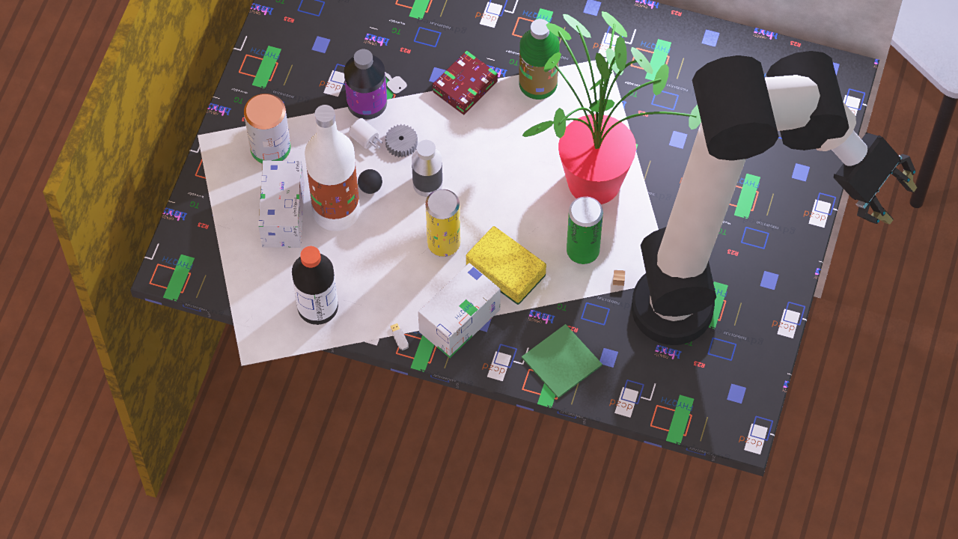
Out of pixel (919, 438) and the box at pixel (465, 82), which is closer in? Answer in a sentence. Comparing pixel (919, 438) and the box at pixel (465, 82), the smaller distance from the camera belongs to the box at pixel (465, 82).
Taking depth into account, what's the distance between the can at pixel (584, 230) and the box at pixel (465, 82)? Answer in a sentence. The can at pixel (584, 230) and the box at pixel (465, 82) are 0.38 metres apart.
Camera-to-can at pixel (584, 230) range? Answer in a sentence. The distance from the camera to the can at pixel (584, 230) is 3.69 metres.
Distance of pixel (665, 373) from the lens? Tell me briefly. Pixel (665, 373) has a depth from the camera of 3.70 metres.
